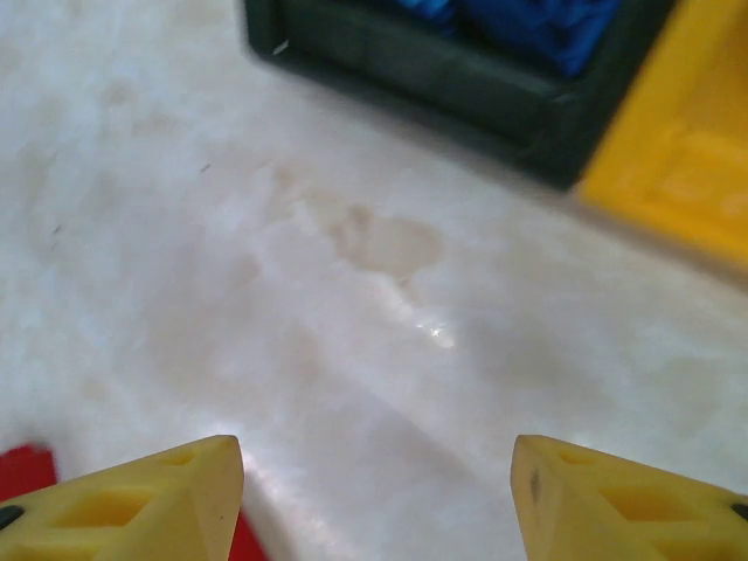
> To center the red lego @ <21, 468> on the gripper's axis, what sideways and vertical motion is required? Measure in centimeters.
You'd move 14.4 centimeters to the left and 7.5 centimeters down.
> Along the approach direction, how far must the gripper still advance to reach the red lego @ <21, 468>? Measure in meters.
Still 0.066 meters.
